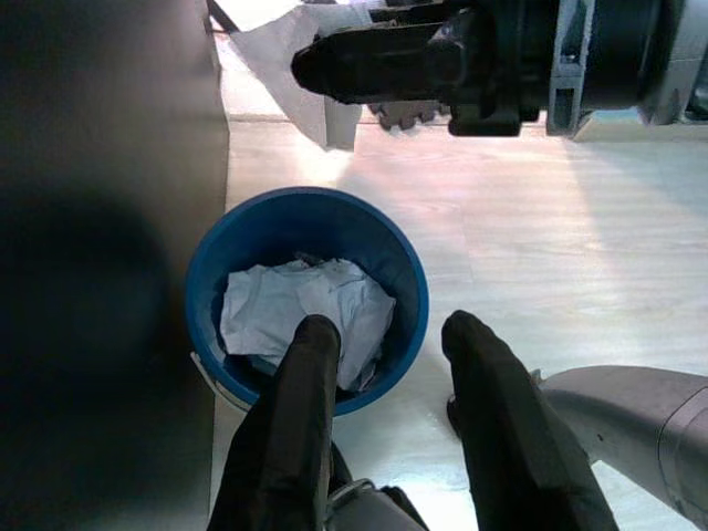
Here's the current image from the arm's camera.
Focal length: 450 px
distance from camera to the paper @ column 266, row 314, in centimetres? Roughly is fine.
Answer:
Maybe 60 centimetres.
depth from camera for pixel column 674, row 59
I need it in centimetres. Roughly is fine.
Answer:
I'd estimate 13 centimetres.
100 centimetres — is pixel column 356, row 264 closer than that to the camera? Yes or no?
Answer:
yes
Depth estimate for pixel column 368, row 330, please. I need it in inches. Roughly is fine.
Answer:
Close to 25 inches.
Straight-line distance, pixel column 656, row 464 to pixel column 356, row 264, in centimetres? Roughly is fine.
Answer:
Looks like 44 centimetres.
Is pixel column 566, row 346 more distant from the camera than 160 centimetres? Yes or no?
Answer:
no
